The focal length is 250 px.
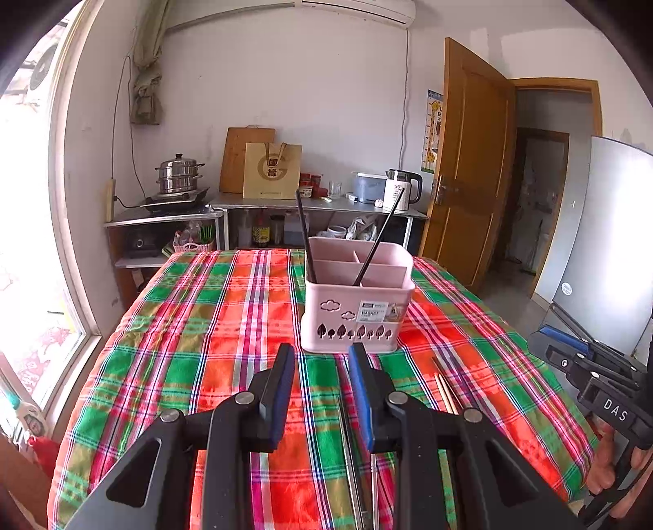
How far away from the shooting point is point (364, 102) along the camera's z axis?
4.427ft

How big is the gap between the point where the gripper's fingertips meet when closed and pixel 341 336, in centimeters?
22.3

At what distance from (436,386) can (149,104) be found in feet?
6.317

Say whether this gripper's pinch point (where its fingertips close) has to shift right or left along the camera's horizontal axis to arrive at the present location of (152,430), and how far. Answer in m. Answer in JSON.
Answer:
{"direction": "left", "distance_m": 0.056}

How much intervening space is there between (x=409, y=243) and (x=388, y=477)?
1422mm

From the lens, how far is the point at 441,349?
0.368m

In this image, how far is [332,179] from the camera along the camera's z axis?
1.578 m

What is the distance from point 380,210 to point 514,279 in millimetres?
2617

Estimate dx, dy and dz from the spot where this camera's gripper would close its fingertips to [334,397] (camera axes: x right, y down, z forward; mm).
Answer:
(14, 100, 152)

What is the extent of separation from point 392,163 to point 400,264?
1.525m

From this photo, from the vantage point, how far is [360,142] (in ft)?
4.879

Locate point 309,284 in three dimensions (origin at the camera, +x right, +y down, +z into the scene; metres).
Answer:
(-0.016, -0.001, 0.305)

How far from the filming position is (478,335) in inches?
15.81

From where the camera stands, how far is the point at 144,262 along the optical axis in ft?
3.749

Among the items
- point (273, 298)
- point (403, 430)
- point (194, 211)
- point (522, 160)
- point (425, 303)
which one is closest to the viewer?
point (403, 430)

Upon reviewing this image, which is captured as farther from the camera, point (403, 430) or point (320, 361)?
point (320, 361)

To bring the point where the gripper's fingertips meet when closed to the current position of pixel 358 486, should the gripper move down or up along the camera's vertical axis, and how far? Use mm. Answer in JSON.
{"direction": "down", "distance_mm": 157}

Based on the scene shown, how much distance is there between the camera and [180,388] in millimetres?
254

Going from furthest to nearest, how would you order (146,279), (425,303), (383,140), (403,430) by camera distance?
(383,140) > (146,279) > (425,303) > (403,430)

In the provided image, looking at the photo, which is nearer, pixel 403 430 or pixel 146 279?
pixel 403 430

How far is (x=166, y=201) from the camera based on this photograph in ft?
3.415

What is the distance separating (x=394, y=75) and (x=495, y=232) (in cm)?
141.9

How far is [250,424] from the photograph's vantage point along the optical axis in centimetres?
6.9

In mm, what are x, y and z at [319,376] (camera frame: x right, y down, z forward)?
(-5, 117, 308)

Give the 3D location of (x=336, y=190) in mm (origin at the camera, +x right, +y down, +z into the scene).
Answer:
(85, -604, 1508)

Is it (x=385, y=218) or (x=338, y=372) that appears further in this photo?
(x=385, y=218)

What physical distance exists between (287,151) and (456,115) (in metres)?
1.023
